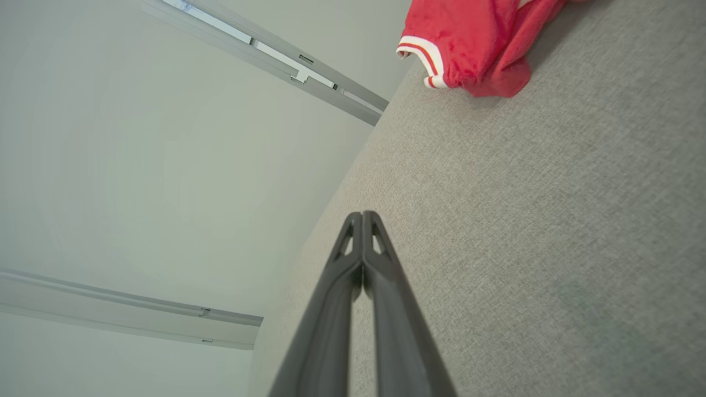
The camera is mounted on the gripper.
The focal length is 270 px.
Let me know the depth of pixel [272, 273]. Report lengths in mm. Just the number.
1047

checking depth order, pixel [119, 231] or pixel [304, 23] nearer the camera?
pixel [304, 23]

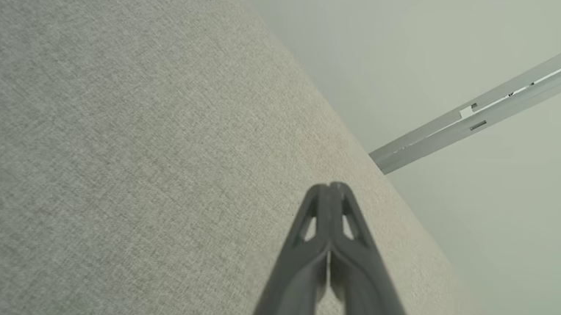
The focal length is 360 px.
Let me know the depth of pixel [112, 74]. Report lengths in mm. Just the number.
205

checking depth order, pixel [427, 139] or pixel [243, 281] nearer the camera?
pixel [243, 281]

